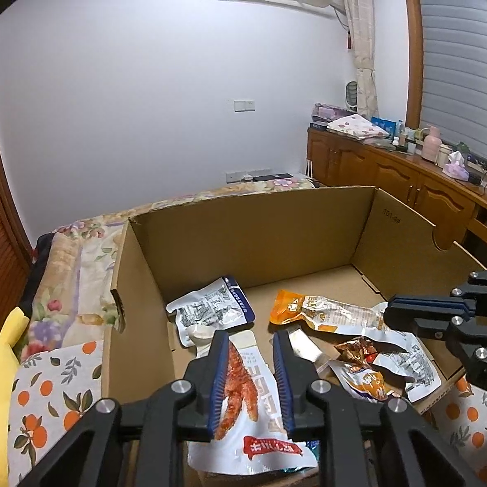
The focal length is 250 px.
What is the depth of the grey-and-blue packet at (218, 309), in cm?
27.7
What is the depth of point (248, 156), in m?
1.905
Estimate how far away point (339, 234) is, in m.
0.315
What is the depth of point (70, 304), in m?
0.581
